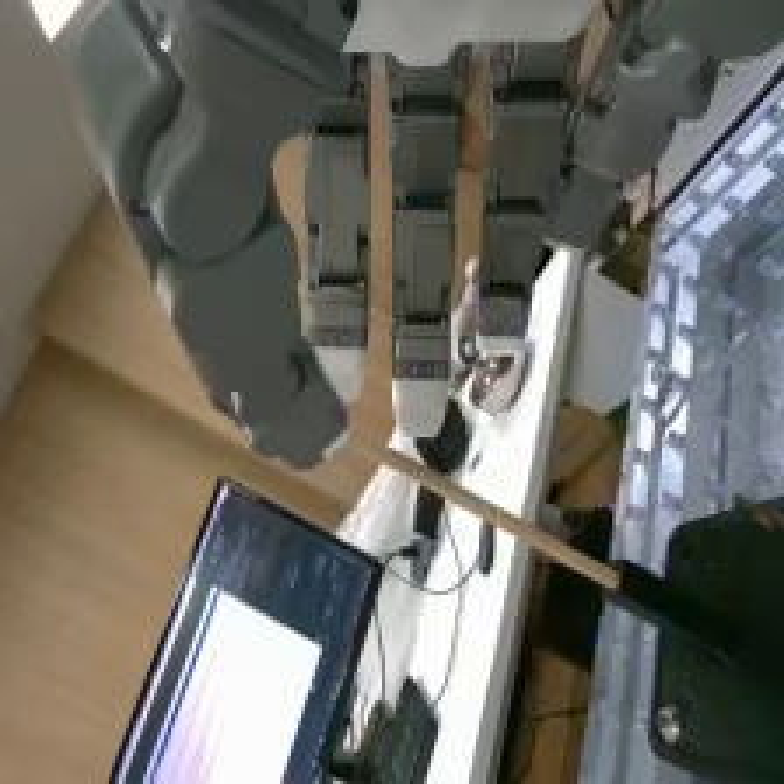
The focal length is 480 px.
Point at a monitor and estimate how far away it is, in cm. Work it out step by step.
Position in the image: (250, 673)
Opposite edges: (164, 629), (348, 697)
Size in pixels = √((348 - 164)² + (697 - 629)²) = 196 px
Real size ≈ 33.0 cm
Depth = focal length × real size / size in pixels = 480 × 33.0 / 196 = 80.8 cm
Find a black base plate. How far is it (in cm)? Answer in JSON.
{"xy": [729, 726], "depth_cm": 15.7}
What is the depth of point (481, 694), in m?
0.51
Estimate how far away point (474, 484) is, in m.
0.77
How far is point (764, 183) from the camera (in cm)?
23.8
